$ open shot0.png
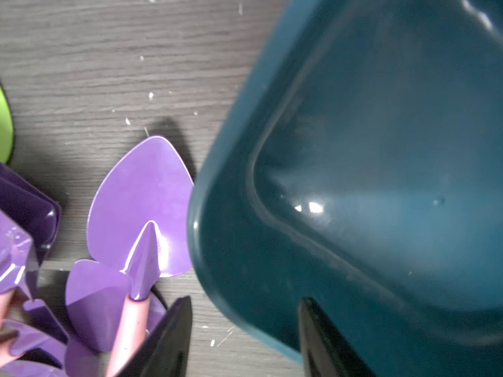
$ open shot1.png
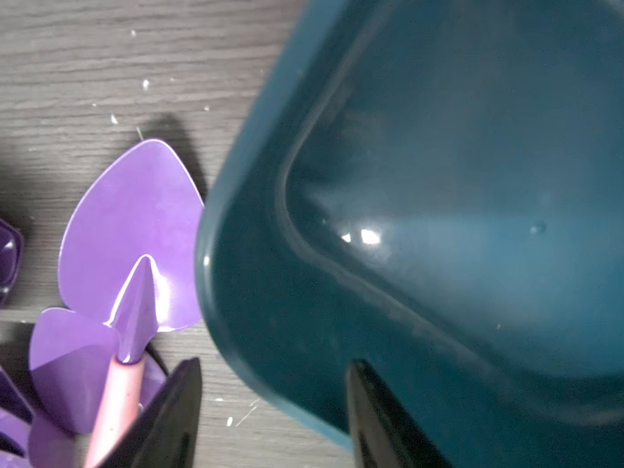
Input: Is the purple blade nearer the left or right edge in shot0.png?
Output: Left.
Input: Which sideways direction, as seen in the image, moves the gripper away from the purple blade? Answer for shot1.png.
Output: Right.
